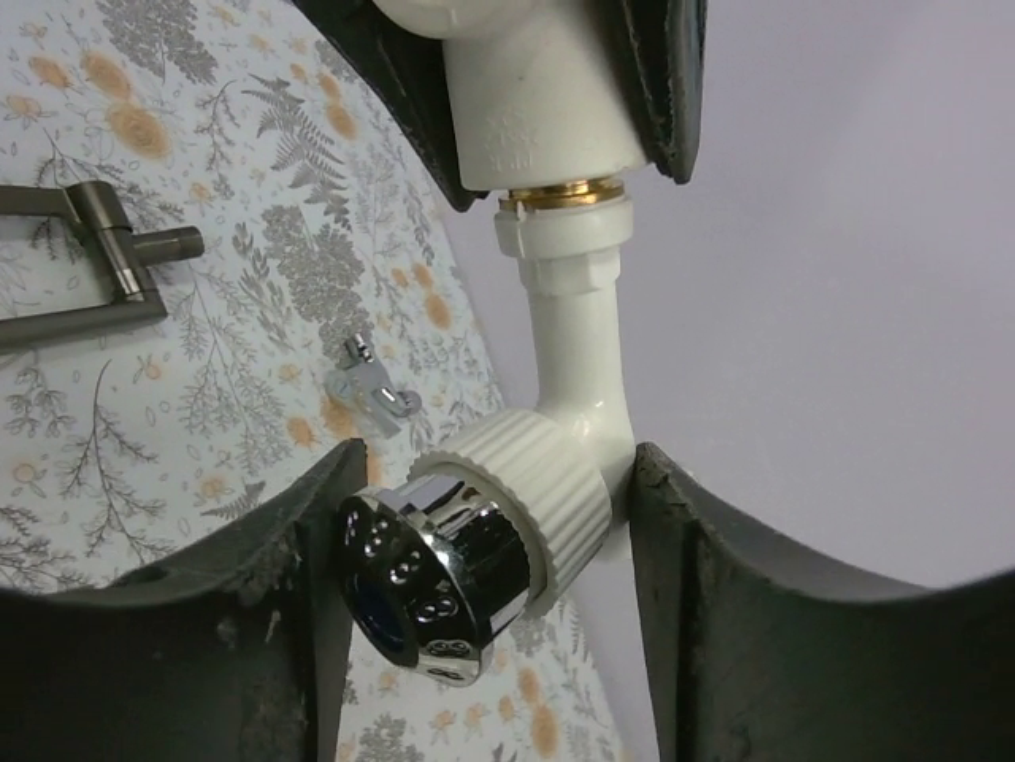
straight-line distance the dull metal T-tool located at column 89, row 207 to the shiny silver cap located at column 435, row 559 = 35.7 cm
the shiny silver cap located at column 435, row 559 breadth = 3.3 cm
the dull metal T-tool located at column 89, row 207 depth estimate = 34.7 cm
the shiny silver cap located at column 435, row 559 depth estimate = 9.9 cm
